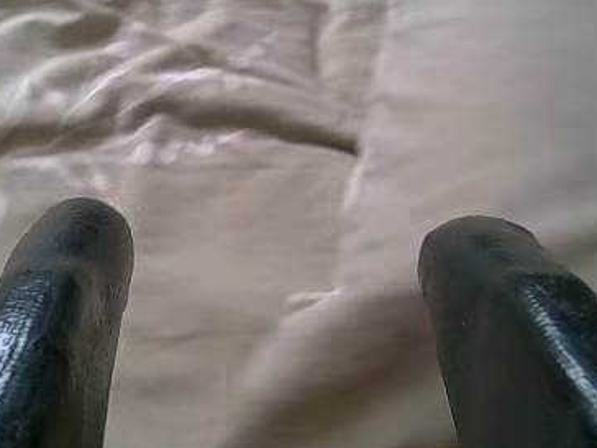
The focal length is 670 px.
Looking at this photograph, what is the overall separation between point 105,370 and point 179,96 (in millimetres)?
298

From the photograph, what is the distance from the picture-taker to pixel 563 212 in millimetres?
220

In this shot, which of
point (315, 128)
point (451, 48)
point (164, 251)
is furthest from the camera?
point (315, 128)

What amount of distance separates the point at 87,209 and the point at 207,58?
1.000ft

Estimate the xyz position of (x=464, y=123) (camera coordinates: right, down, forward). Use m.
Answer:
(0.059, -0.036, 0.244)

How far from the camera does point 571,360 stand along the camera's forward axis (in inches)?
2.68

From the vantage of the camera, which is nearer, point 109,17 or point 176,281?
point 176,281

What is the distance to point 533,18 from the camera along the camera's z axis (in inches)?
11.11

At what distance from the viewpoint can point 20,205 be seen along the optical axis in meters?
0.315

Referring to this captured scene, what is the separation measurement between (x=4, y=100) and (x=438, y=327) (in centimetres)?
31.3

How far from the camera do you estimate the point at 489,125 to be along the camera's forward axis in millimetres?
242

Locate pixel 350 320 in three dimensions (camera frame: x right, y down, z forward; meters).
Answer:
(0.016, 0.031, 0.217)

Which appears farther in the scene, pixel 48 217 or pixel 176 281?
pixel 176 281

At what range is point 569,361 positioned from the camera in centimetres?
6.8

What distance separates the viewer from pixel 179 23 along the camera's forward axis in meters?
0.397

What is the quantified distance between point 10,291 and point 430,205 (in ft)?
0.556

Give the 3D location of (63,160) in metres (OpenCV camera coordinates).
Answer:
(-0.122, -0.033, 0.333)

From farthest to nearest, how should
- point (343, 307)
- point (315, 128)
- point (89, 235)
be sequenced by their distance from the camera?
point (315, 128)
point (343, 307)
point (89, 235)

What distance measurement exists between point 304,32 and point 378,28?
0.047 metres

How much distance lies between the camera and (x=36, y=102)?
34.8cm

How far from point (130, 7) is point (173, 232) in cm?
16.3

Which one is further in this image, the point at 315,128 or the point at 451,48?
the point at 315,128

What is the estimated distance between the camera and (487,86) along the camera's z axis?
0.840 ft
